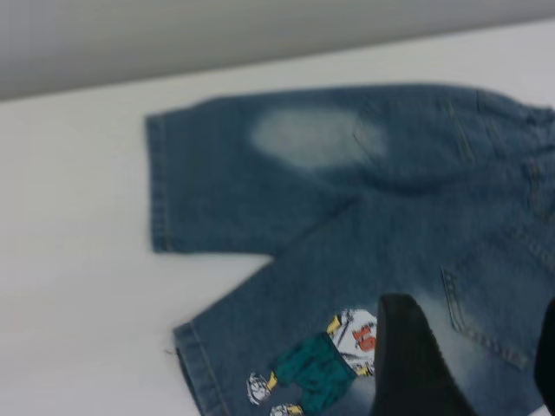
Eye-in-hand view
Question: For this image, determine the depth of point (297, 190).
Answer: 582 mm.

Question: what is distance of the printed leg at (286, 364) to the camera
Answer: 471 mm.

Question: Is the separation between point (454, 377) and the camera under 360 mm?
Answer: No.

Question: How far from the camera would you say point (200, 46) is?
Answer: 712 mm.

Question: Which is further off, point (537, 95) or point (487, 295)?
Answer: Point (537, 95).

